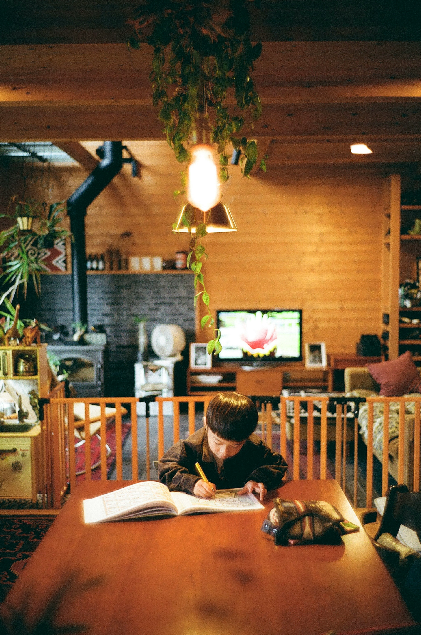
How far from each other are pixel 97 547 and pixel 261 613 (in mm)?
577

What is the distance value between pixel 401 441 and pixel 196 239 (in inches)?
90.6

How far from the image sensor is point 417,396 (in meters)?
4.63

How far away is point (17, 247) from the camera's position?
6.31 m

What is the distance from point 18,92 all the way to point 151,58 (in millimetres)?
923

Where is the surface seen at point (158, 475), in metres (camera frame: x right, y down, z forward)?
(-0.31, 0.93, 3.01)

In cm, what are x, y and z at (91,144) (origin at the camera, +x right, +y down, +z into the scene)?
(-155, -224, 666)

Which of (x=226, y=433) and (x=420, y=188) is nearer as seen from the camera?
(x=226, y=433)

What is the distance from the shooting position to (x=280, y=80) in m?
3.27

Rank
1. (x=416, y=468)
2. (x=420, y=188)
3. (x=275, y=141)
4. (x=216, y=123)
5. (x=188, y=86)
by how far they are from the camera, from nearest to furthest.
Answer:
1. (x=188, y=86)
2. (x=216, y=123)
3. (x=416, y=468)
4. (x=275, y=141)
5. (x=420, y=188)

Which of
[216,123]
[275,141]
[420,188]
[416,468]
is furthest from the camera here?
[420,188]

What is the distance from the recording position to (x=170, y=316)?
681 cm

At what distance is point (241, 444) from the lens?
1.97 meters

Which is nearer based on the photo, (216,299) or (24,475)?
(24,475)

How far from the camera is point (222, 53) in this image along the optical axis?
5.28 ft

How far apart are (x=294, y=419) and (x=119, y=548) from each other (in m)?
1.93

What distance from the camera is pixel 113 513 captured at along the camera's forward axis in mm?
1746

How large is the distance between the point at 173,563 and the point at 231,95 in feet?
9.55

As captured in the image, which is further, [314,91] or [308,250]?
[308,250]

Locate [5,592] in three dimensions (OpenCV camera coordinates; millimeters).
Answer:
(-1039, 1394, 2598)

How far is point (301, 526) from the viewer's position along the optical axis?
1.61 meters

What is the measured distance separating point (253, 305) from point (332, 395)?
2.13m

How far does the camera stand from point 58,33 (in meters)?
2.97
